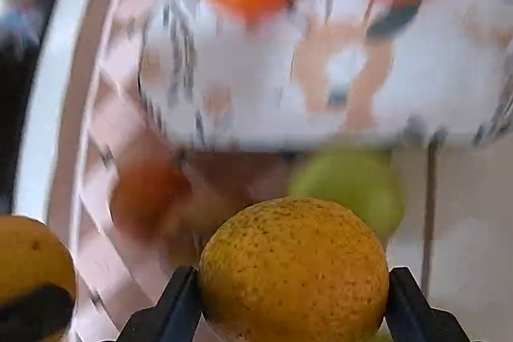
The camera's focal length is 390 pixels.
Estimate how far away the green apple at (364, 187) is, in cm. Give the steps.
True span: about 4.9 cm
Edge pixels: (307, 159), (403, 206)
Apparent span = sqrt((403 - 307)^2 + (206 - 159)^2) = 107 px
Depth = focal length * true span / apparent span = 390 * 4.9 / 107 = 17.9 cm
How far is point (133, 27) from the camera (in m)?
0.318
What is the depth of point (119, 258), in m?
0.282
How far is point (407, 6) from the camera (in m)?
0.211
